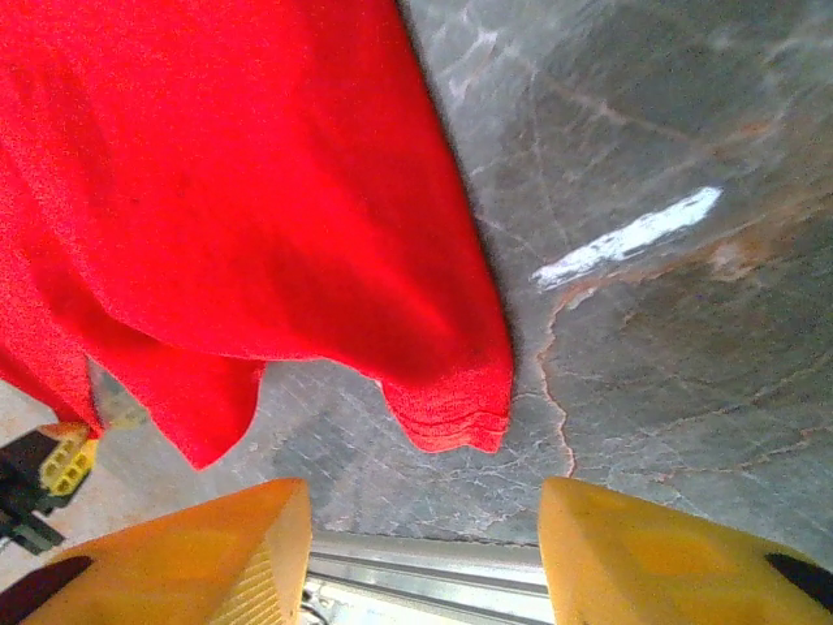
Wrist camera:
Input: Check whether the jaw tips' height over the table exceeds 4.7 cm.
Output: nope
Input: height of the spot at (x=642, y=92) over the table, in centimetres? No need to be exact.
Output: around 0 cm
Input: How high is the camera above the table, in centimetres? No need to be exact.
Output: around 7 cm
